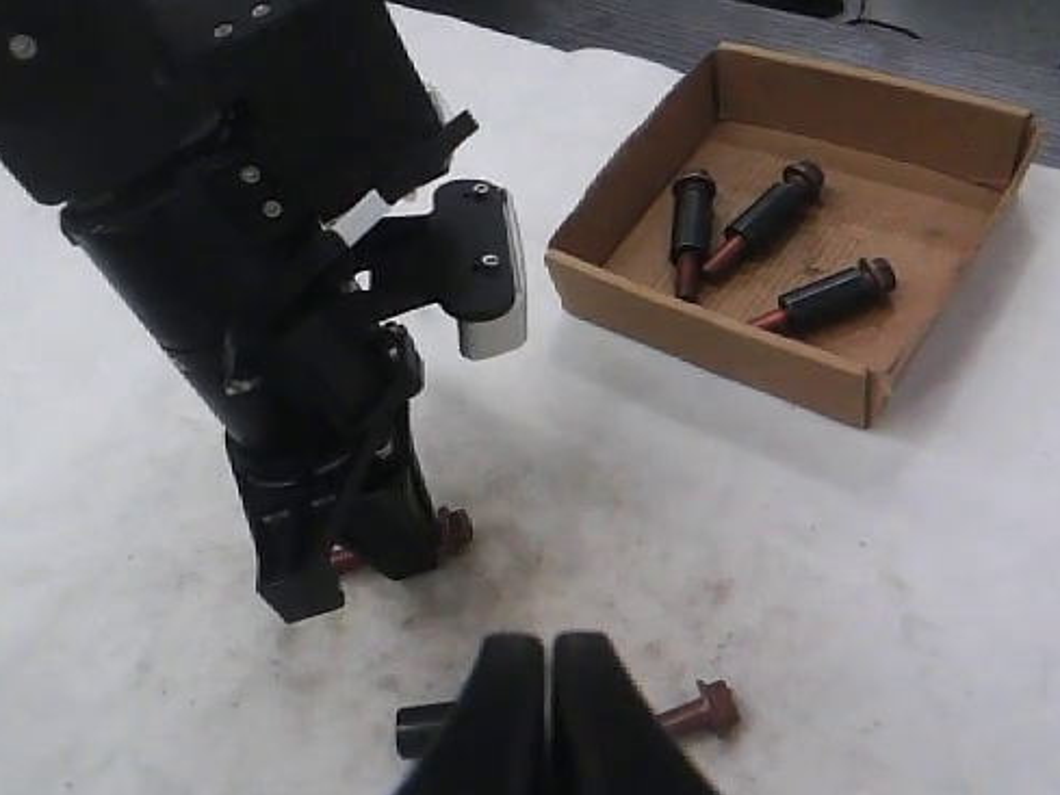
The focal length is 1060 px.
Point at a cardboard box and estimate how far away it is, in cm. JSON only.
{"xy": [922, 161], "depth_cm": 49.8}
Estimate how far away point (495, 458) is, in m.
0.46
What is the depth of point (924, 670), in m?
0.37
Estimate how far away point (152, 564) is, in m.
0.46
